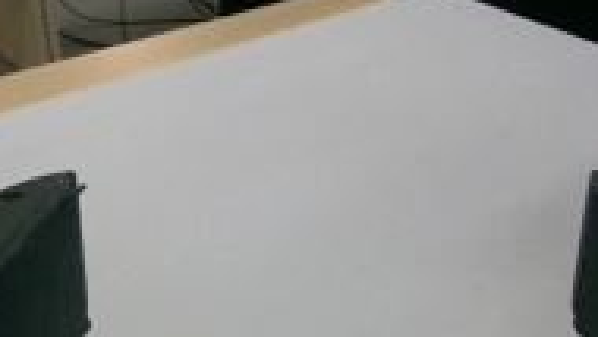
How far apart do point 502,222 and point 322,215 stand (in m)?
0.098

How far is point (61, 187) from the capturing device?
3.61 inches

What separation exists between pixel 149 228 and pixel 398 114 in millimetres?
197

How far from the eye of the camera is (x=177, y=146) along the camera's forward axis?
425 mm

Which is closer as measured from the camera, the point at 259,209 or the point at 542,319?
the point at 542,319

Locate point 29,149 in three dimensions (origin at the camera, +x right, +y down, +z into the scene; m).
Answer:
(-0.166, -0.012, 0.415)

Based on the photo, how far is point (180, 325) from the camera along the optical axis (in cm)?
30.2

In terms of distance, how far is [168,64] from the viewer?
52.1cm

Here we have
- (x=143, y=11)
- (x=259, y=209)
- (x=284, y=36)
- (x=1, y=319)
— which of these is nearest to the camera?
(x=1, y=319)

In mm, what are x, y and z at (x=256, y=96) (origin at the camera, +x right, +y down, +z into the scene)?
(-31, -52, 485)

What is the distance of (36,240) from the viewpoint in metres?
0.082

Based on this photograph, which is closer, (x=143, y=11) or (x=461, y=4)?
(x=461, y=4)

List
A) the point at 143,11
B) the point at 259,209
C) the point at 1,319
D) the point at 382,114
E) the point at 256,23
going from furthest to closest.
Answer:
the point at 143,11 > the point at 256,23 > the point at 382,114 > the point at 259,209 > the point at 1,319

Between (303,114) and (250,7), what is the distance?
117.1 centimetres

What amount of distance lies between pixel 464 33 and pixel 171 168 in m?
0.314

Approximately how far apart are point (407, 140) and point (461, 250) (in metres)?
0.108

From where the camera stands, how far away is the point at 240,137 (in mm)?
438

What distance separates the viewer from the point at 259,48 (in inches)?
21.83

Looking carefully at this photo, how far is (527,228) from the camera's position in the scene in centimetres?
37.5

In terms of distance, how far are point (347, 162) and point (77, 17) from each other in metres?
1.877

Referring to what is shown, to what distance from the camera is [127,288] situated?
320 millimetres

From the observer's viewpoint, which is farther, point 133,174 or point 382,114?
point 382,114

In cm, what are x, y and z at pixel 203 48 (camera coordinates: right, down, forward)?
(-8.4, -10.4, 58.9)
